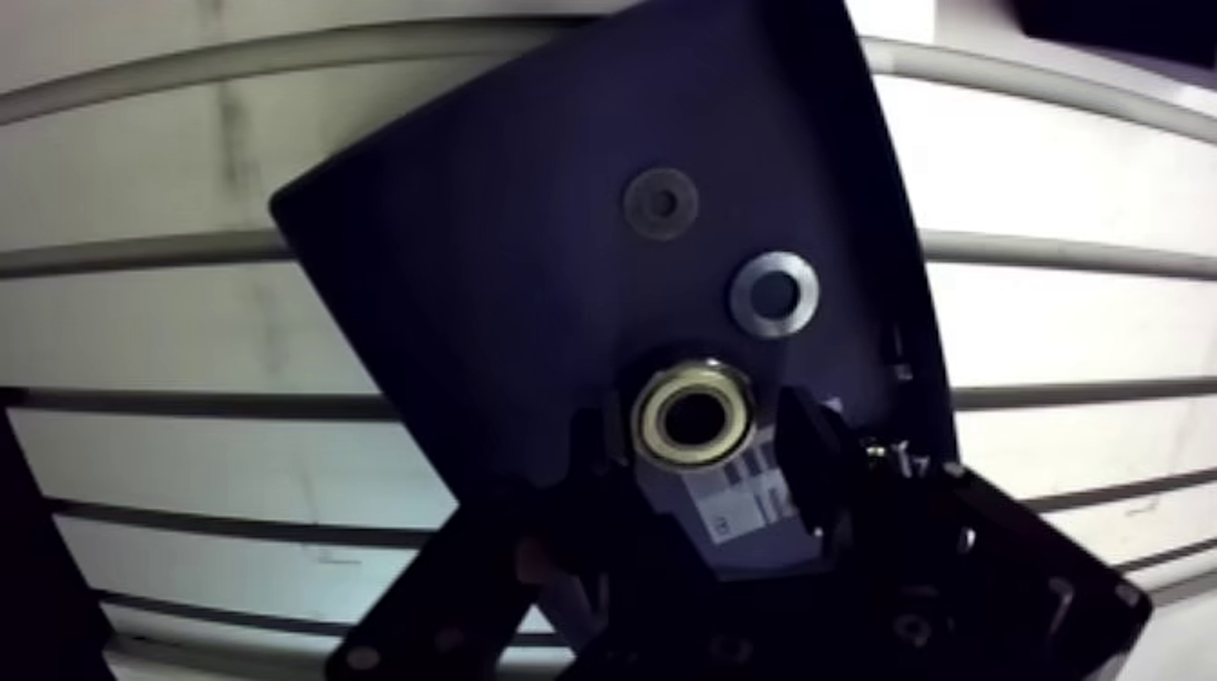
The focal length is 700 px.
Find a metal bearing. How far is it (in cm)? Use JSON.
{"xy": [779, 268], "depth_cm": 16.7}
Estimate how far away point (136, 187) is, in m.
0.160
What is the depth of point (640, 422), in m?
0.179
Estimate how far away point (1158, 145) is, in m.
0.158
